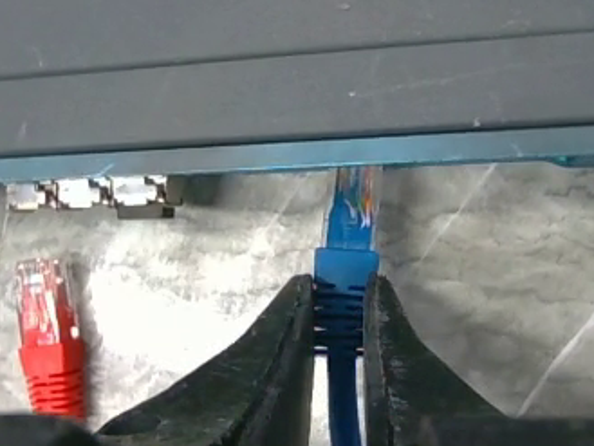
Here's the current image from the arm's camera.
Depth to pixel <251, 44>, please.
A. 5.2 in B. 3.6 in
A
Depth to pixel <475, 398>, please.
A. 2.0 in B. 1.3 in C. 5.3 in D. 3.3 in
D
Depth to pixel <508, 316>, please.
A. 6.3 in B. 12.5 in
A
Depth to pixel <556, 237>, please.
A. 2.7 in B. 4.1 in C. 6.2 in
C
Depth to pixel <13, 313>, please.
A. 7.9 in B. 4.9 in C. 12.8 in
A
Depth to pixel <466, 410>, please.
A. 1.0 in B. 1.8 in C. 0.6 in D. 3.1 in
D
